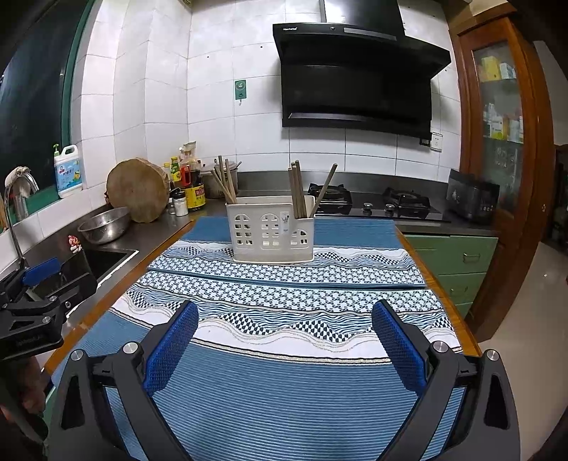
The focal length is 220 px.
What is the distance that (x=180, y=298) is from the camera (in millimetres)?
398

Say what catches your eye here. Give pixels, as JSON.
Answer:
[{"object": "gas hob", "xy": [373, 204]}]

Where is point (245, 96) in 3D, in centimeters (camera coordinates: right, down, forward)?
(-22.1, -85.9, 108.5)

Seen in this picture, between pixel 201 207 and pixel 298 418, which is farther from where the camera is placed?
pixel 201 207

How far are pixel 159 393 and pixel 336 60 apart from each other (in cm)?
141.5

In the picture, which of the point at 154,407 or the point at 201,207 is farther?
the point at 201,207

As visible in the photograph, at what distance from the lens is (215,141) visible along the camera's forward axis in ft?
4.013

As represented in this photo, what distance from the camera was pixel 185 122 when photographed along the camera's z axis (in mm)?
1144

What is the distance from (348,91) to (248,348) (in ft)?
4.058

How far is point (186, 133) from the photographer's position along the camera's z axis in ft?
3.884

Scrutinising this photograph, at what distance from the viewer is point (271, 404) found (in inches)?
8.41

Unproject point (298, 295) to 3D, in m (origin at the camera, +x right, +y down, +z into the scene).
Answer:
(0.029, 0.104, 0.405)

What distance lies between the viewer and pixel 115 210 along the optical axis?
0.826m

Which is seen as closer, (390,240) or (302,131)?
(390,240)

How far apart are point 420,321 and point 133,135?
1304mm

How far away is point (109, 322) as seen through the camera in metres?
0.312

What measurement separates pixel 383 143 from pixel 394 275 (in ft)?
3.317

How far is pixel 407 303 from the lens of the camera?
356mm
